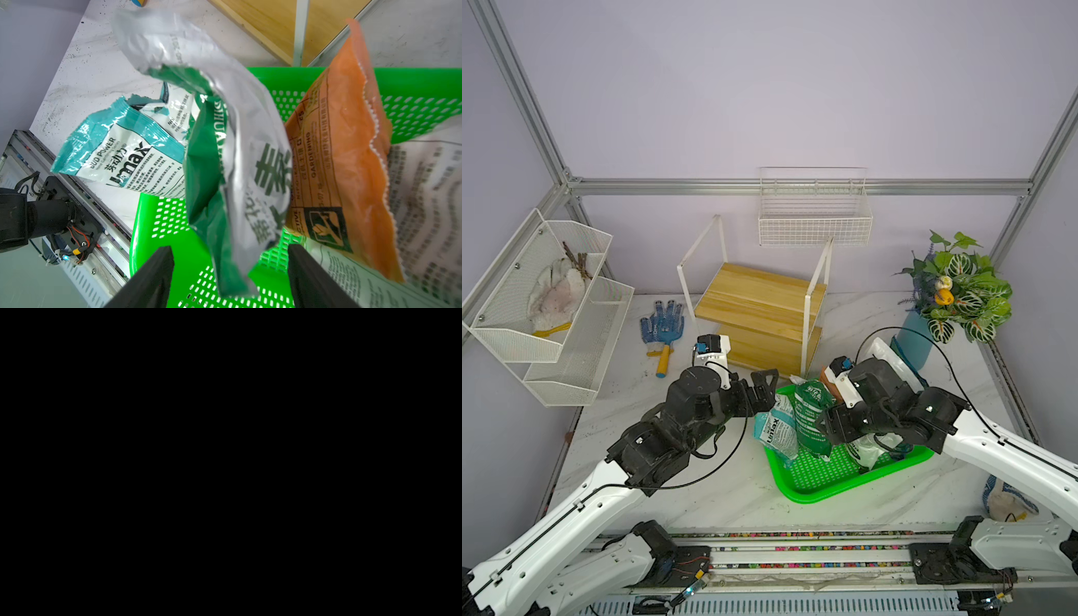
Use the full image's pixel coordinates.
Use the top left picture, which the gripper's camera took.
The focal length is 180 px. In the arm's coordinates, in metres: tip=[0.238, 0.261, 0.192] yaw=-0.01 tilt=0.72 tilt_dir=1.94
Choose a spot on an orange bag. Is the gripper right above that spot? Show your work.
Orange bag: at (341, 163)
Spot straight below the gripper: (264, 215)
Gap right in the image ≈ 0.063 m
Gap up in the image ≈ 0.046 m
Image right, in the arm's axes = (cos(yaw), sin(yaw)) = (cos(-0.01), sin(-0.01)) = (1.000, -0.010)
Image up, in the arm's axes = (-sin(yaw), cos(yaw)) = (0.010, 1.000)
Move = gap right × image right + gap up × image up = 0.063 × (1.000, -0.010) + 0.046 × (0.010, 1.000) = (0.063, 0.045) m
Goal = tip + move = (0.238, 0.261) + (0.063, 0.045) = (0.301, 0.306) m
Length of the move = √(0.063² + 0.045²) = 0.077 m
Lined up (within 0.02 m)? 0.077 ≥ 0.02, so no
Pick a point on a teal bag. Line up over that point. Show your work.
Teal bag: at (123, 155)
Spot straight below the gripper: (264, 215)
Gap right in the image ≈ -0.101 m
Gap up in the image ≈ 0.059 m
Image right, in the arm's axes = (cos(yaw), sin(yaw)) = (cos(-0.01), sin(-0.01)) = (1.000, -0.010)
Image up, in the arm's axes = (-sin(yaw), cos(yaw)) = (0.010, 1.000)
Move = gap right × image right + gap up × image up = -0.101 × (1.000, -0.010) + 0.059 × (0.010, 1.000) = (-0.100, 0.060) m
Goal = tip + move = (0.238, 0.261) + (-0.100, 0.060) = (0.138, 0.321) m
Length of the move = √((-0.100)² + 0.060²) = 0.117 m
Lined up already (within 0.02 m)? 0.117 ≥ 0.02, so no
